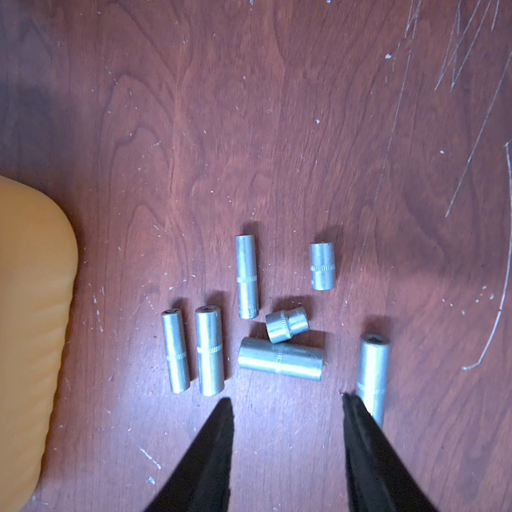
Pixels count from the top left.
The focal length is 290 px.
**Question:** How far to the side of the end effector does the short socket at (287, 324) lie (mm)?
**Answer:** Left: 5 mm.

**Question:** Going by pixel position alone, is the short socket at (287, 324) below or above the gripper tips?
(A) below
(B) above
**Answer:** B

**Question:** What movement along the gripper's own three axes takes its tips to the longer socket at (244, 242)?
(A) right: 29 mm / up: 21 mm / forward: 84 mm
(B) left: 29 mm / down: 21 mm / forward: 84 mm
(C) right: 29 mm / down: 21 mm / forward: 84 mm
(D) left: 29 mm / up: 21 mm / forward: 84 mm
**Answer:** D

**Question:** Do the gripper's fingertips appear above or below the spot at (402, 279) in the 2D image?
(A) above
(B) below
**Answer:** B

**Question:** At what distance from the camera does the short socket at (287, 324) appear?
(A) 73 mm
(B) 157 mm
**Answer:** B

